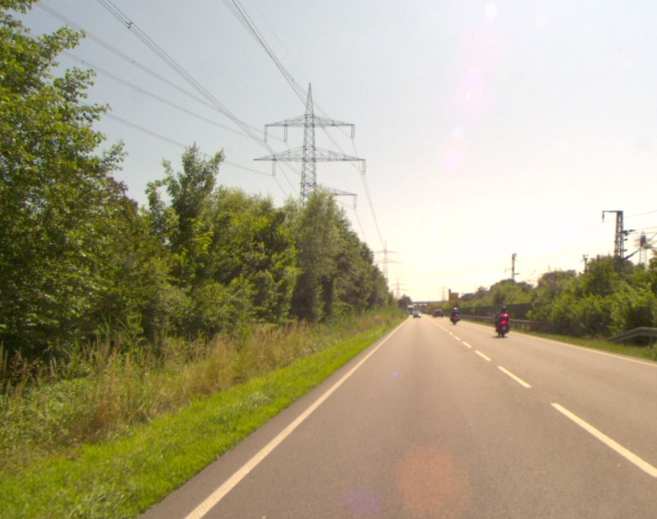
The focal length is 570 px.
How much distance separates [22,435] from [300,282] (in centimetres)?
2491

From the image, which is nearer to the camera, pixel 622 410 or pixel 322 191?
pixel 622 410

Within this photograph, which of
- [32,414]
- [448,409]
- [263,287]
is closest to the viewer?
[32,414]

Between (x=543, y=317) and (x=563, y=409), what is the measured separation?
25.7 meters

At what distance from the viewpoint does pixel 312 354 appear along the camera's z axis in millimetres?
20746

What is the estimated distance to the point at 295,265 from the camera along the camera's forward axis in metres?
27.9

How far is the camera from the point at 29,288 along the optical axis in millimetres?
11341

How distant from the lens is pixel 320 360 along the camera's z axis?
1909 cm

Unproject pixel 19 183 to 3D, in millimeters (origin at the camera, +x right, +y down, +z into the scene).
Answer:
(-4751, -1128, 9960)

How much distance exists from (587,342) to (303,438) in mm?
18967

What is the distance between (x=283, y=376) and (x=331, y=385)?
245cm

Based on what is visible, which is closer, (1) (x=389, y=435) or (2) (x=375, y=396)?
(1) (x=389, y=435)

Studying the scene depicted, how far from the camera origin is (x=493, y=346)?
75.6 feet

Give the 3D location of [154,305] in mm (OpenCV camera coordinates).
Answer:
(-4771, 1360, 16970)

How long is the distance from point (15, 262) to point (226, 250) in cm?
1105

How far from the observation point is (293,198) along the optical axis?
3248cm

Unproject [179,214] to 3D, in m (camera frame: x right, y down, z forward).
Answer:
(-5.05, -1.49, 21.33)

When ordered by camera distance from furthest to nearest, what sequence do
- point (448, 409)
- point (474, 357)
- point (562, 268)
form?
point (562, 268) > point (474, 357) > point (448, 409)

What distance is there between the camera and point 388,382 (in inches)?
506

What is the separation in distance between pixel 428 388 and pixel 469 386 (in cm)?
88

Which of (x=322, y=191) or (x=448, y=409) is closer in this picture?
(x=448, y=409)

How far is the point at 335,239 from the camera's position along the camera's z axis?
32437mm

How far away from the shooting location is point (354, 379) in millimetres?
13809
